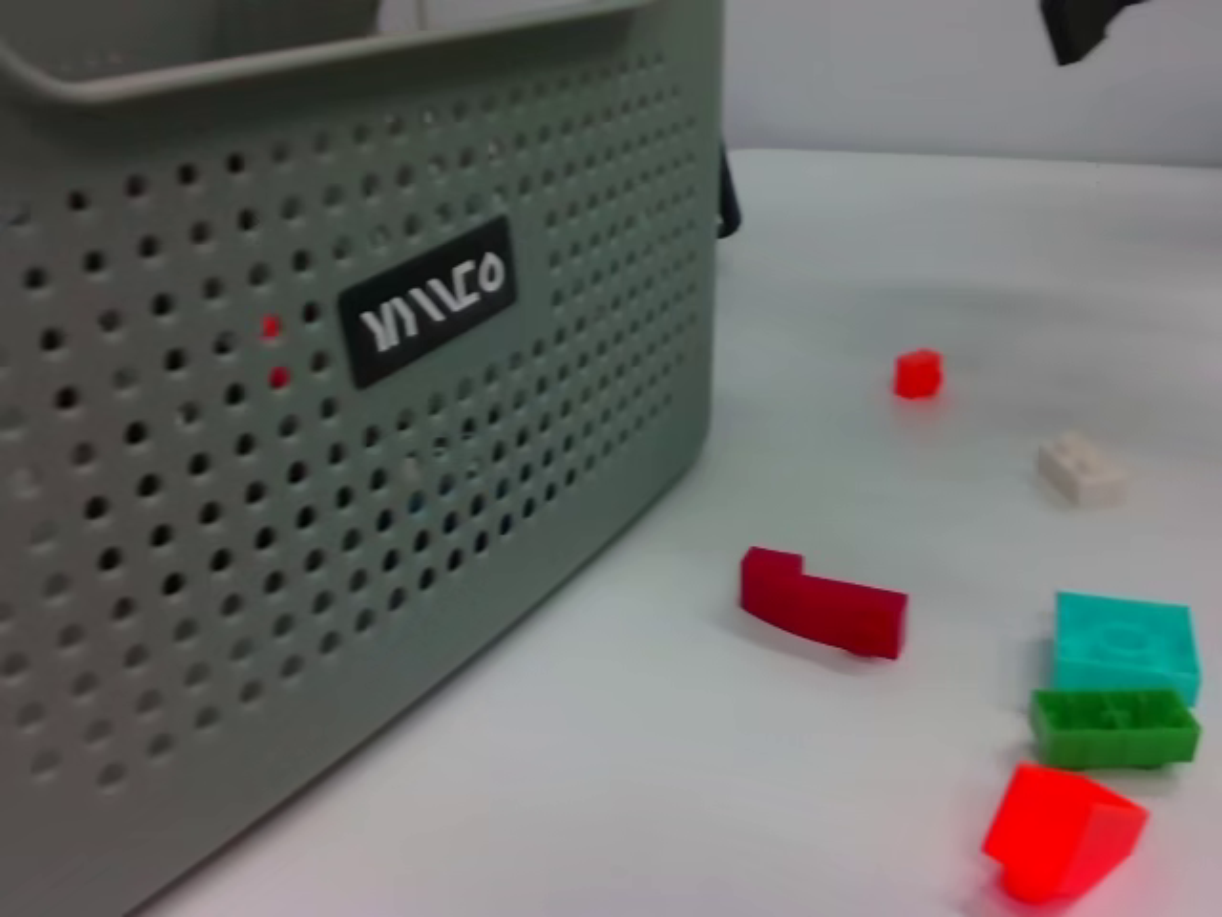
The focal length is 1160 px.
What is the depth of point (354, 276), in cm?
23.8
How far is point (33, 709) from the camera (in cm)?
20.2
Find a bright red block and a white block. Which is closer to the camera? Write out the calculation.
Bright red block: at (1062, 831), depth: about 22.3 cm
White block: at (1083, 467), depth: about 37.7 cm
Compare the depths: 22.3 < 37.7
Closer to the camera: bright red block
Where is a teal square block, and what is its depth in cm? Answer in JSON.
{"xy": [1125, 644], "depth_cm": 28.7}
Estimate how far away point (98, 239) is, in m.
0.19
